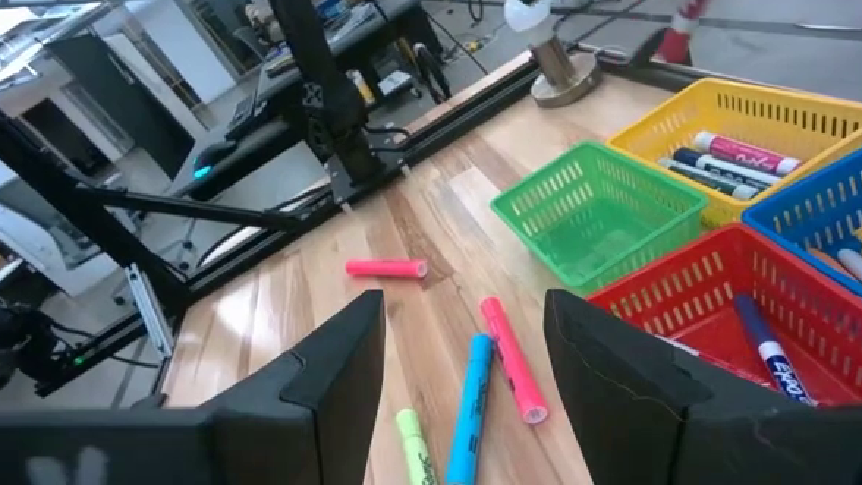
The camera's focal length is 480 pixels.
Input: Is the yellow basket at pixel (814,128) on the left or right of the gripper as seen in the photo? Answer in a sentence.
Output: With the gripper as reference, the yellow basket at pixel (814,128) sits to the right.
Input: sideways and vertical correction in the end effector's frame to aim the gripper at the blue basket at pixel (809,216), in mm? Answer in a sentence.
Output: The sideways and vertical offset from the gripper's axis to the blue basket at pixel (809,216) is 234 millimetres right and 44 millimetres down.
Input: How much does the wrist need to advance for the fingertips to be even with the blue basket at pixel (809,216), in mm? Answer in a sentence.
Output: Projected onto the approach axis, the distance from the fingertips to the blue basket at pixel (809,216) comes to 182 millimetres.
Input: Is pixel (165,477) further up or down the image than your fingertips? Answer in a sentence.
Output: Pixel (165,477) is further down in the image.
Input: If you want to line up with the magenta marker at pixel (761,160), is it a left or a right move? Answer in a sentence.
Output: The side of the gripper that the magenta marker at pixel (761,160) is on is the right.
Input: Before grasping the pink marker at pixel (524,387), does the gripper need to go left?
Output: No.
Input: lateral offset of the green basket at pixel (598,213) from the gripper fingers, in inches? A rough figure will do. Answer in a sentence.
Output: Seen from the wrist camera, the green basket at pixel (598,213) is offset from the fingertips by 6 inches right.
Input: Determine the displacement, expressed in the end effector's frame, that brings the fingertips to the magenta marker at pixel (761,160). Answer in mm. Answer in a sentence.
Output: The TCP reaches the magenta marker at pixel (761,160) after a tool-frame translation of 257 millimetres right, 28 millimetres down and 268 millimetres forward.
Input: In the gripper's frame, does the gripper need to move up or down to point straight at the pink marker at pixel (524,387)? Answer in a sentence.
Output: For pointing at the pink marker at pixel (524,387), the required vertical shift in the tool frame is down.
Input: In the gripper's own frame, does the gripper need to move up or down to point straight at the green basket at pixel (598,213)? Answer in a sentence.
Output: For pointing at the green basket at pixel (598,213), the required vertical shift in the gripper frame is down.
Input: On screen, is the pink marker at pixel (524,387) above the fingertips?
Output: No.
